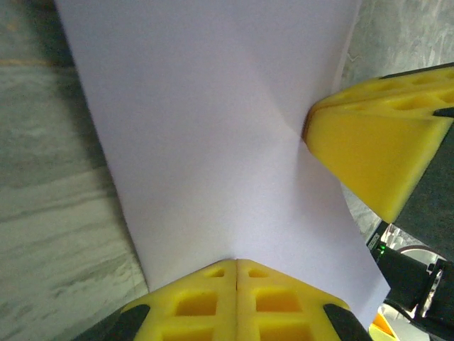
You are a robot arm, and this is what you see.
> how much sideways and how much vertical for the gripper to target the paper at pixel [201, 88]
Report lengths in centimeters. Positive means right and down.
(-1, -6)
> How much distance separates the camera from the paper at pixel [201, 88]? Report lengths in centimeters.
6
